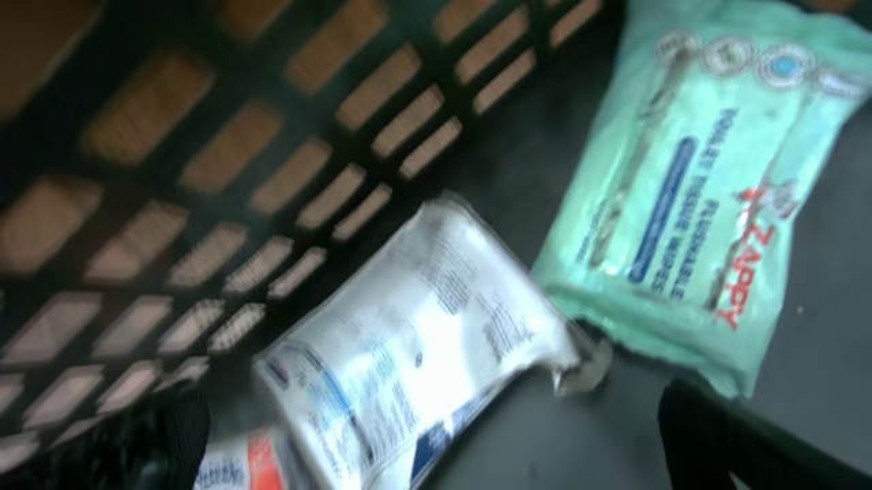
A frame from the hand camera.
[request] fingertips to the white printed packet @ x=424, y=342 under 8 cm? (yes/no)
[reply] Yes.
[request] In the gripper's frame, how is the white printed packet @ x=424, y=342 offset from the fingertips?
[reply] Left: 0.4 cm; down: 2.2 cm; forward: 4.8 cm.
